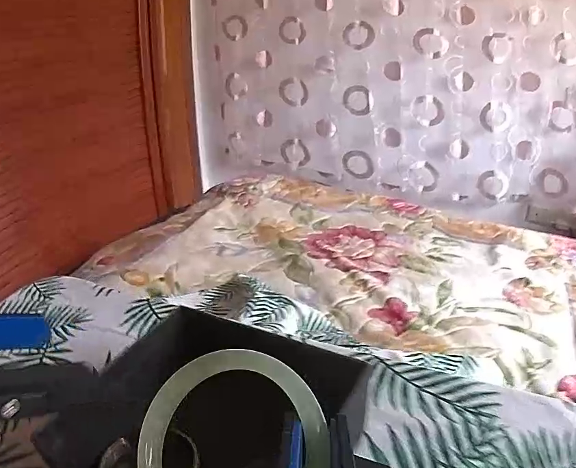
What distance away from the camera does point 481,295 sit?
86.8 centimetres

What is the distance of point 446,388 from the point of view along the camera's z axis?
0.250 meters

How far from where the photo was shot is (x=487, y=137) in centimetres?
174.9

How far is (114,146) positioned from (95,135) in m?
0.084

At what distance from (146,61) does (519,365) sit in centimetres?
127.0

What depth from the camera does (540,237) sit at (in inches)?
44.13

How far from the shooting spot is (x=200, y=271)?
95.4 cm

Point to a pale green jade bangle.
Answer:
[208,383]

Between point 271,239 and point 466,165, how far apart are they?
1.174 metres

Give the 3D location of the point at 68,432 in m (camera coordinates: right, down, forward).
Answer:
(-0.116, 0.095, 0.178)

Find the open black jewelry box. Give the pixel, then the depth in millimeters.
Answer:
(318, 373), 208 millimeters

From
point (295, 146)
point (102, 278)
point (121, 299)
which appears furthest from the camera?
point (295, 146)

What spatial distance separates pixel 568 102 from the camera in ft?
4.940

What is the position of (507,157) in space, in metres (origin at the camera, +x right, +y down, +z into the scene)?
(0.985, -0.396, 1.736)

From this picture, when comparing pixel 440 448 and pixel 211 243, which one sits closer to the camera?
pixel 440 448

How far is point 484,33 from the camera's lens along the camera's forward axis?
1.571 metres

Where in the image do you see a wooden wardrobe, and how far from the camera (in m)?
[44, 68], 0.874 m

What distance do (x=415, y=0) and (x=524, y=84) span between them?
0.603 m

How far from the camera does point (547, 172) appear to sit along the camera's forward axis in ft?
5.458

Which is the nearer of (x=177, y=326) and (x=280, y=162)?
(x=177, y=326)
